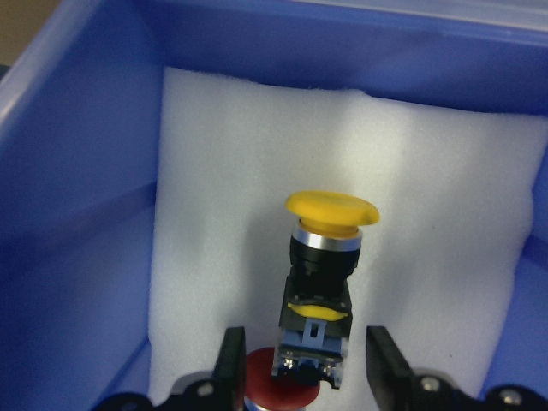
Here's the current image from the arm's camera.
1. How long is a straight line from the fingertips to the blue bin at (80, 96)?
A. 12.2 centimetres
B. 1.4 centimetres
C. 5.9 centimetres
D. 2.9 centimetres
A.
